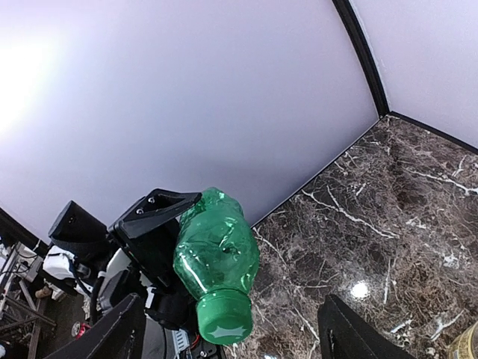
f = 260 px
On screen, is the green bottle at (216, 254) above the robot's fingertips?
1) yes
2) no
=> 1
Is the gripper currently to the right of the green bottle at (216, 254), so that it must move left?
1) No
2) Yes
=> 2
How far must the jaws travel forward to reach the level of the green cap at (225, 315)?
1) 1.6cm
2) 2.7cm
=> 1
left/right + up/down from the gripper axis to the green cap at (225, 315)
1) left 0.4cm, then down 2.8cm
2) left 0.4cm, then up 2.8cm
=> 1
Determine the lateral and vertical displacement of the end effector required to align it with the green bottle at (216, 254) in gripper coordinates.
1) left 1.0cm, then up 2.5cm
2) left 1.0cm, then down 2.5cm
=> 2
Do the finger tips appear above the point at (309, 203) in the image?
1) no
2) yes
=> 1
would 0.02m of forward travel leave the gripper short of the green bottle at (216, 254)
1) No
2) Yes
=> 2
